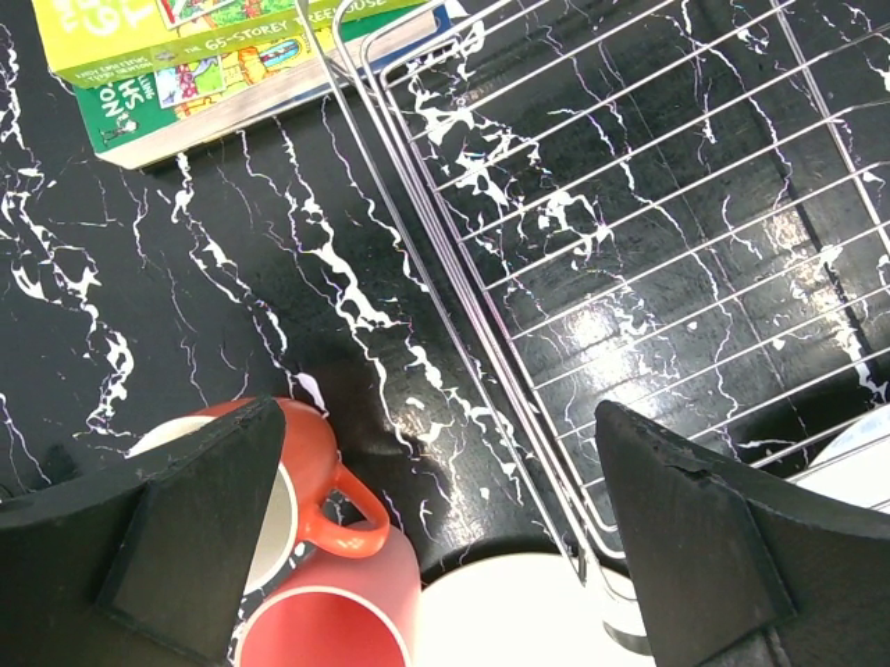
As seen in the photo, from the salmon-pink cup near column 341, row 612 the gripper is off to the right.
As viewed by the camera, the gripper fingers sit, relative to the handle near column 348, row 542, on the right.
